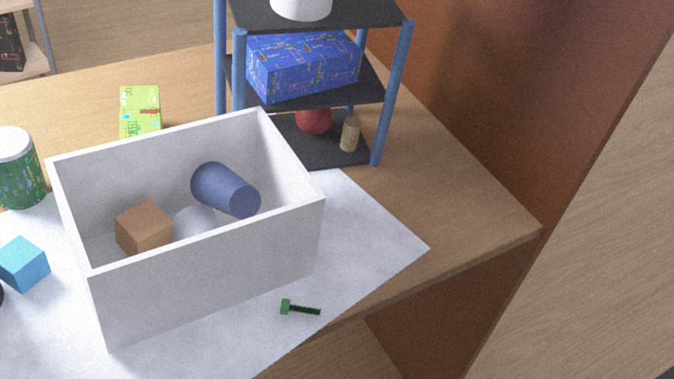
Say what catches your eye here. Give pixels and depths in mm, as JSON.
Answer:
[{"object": "block", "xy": [22, 264], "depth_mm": 801}, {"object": "cup", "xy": [224, 190], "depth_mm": 797}, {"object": "cylinder", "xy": [350, 134], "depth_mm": 1063}, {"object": "bolt", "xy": [296, 308], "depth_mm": 848}]

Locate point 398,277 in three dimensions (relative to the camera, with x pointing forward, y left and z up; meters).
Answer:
(0.929, -0.094, -0.135)

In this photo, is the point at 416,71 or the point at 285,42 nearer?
the point at 285,42

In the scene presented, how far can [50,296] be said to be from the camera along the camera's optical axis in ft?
2.72

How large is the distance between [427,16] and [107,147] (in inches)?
25.27

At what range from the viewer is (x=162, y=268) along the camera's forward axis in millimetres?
717

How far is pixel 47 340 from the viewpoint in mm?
785

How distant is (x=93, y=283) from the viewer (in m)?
0.67

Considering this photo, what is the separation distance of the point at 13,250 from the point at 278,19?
1.557 feet

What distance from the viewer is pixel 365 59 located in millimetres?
1053

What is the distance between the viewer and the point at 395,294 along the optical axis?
0.91m

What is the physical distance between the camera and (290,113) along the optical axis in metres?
1.15

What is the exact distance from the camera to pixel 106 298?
2.305 ft

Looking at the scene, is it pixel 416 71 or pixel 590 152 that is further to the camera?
pixel 416 71

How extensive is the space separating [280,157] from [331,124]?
0.29m

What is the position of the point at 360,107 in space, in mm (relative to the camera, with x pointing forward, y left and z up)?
(1202, -47, 161)

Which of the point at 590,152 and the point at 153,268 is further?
the point at 590,152

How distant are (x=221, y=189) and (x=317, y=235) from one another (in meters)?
0.14
